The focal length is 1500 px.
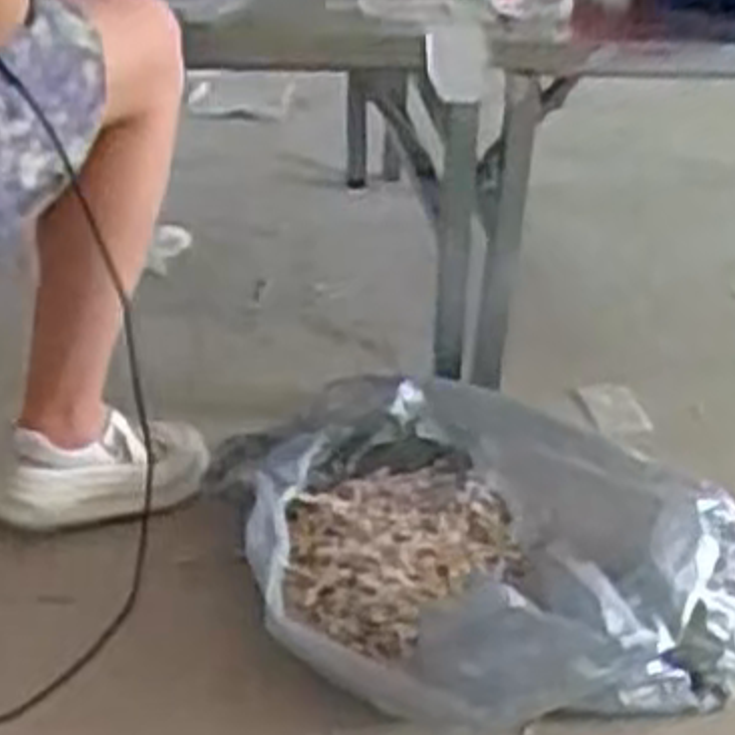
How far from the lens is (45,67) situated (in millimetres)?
1198

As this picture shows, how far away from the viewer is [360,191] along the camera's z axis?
2.185m

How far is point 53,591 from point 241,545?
18.7 cm

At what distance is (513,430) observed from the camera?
149.0cm

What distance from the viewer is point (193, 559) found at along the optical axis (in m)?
1.472

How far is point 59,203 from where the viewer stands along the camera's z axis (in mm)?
1237

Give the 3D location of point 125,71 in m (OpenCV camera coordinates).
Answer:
(-0.200, -0.245, 1.294)

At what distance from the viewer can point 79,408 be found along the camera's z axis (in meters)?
1.319

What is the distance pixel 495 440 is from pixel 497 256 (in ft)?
0.731

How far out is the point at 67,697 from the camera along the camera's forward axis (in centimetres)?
132.0

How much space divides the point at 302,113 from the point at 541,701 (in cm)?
117.3

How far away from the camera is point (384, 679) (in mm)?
1308

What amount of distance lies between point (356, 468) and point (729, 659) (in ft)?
1.414

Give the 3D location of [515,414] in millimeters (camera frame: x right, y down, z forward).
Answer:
(148, 47, 1492)

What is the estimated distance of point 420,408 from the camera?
1529mm

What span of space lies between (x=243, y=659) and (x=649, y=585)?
1.240 ft

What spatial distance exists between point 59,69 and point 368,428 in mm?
507

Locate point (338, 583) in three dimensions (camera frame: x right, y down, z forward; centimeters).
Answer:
(-2.6, 19.9, 137.6)
